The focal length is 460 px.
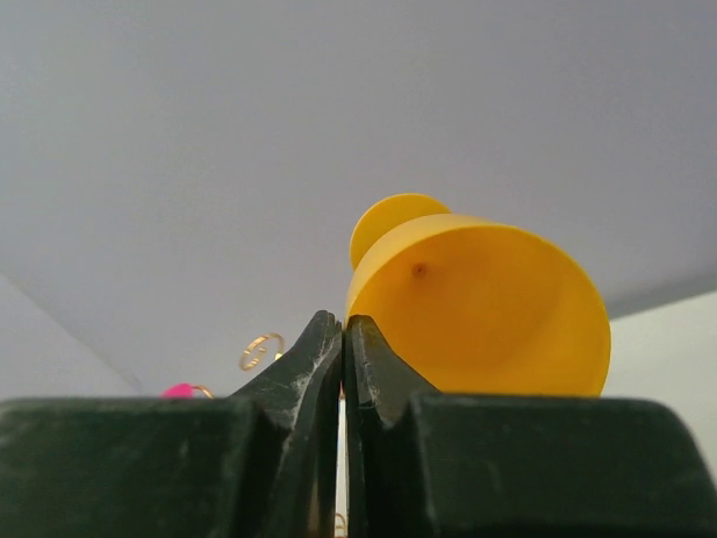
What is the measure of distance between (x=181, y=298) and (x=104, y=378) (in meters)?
0.310

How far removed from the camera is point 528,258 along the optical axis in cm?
13.6

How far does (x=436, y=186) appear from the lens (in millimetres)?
643

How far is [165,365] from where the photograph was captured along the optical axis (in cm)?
95.5

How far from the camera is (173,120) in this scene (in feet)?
2.058

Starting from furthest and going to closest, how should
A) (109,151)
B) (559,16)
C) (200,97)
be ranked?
(109,151) > (200,97) > (559,16)

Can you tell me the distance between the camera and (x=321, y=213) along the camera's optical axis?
0.691 m

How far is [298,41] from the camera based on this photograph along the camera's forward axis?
552mm

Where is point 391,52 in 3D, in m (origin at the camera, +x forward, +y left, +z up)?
(0.549, -0.039, 0.261)

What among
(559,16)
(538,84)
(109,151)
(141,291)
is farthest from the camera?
(141,291)

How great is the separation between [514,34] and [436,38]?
0.088 m

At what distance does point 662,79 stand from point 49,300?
1057 mm

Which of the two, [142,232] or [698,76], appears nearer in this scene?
[698,76]

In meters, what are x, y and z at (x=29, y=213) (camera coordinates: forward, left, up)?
(0.752, 0.555, 0.094)

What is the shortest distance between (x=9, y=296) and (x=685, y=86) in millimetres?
1107

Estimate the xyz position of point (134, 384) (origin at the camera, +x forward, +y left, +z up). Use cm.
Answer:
(100.8, 50.2, -25.8)

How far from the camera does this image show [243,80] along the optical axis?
0.586 metres

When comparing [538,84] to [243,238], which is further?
[243,238]

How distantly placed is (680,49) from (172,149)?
0.649 meters

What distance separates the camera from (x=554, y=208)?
63.8 centimetres

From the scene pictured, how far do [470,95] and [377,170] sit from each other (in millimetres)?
155

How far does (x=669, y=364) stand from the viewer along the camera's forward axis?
0.602 m

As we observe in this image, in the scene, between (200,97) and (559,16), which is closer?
(559,16)
